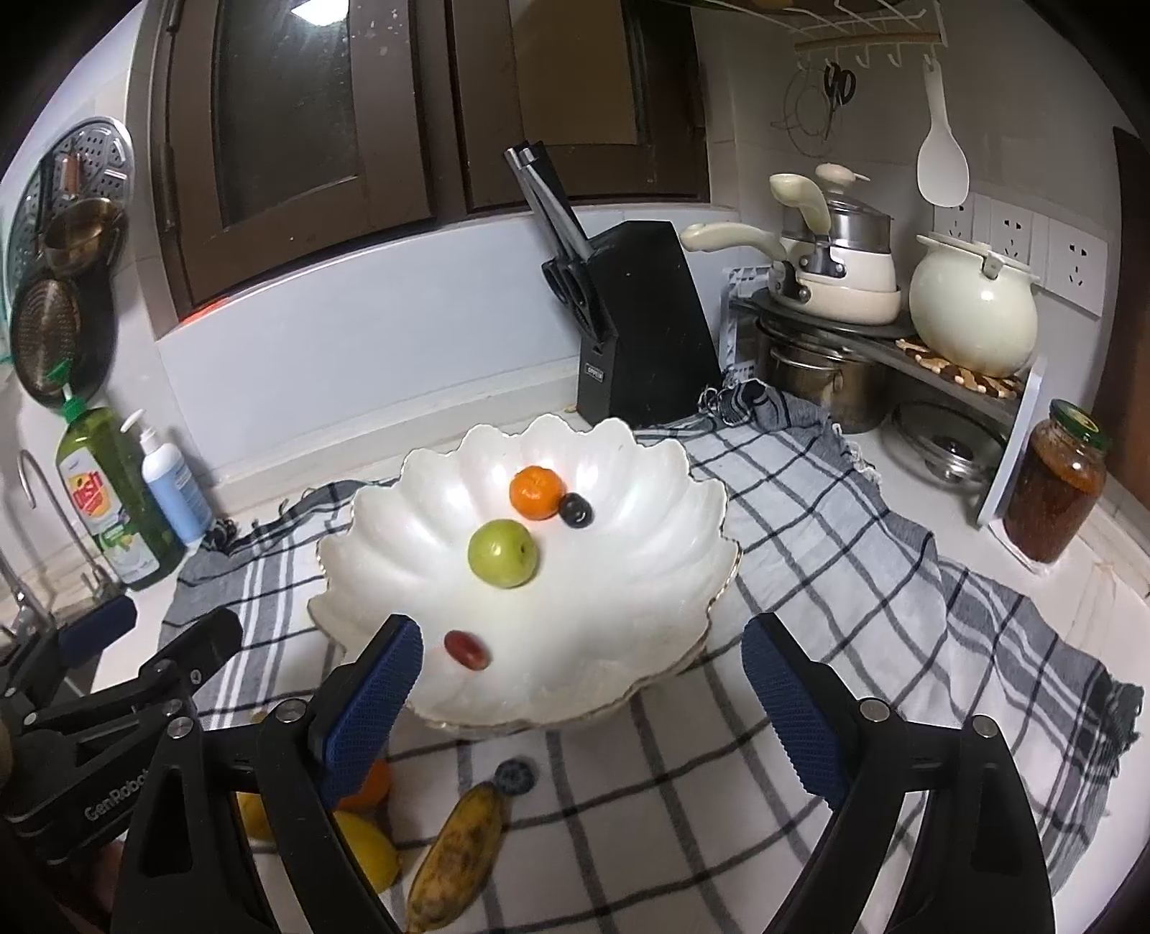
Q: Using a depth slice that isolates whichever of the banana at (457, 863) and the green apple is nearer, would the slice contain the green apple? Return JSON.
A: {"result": "no"}
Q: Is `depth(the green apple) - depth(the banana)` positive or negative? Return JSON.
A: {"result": "positive"}
